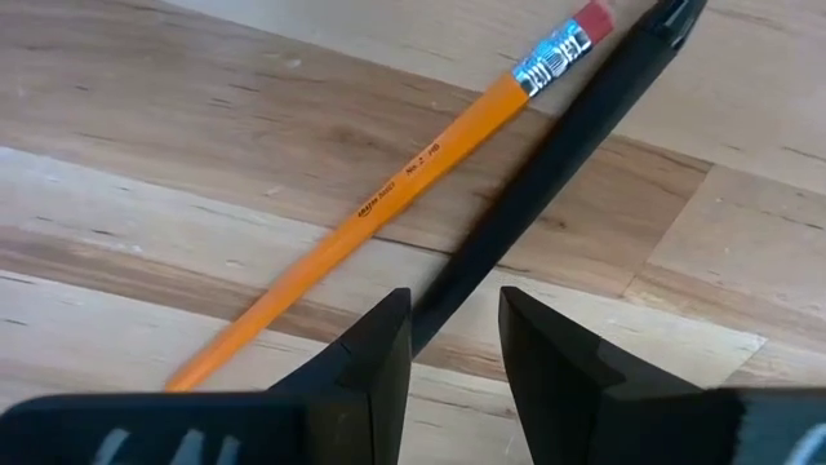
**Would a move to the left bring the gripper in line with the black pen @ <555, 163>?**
no

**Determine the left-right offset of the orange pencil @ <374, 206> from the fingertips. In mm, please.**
left: 22

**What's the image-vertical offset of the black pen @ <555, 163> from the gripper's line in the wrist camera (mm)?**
up: 37

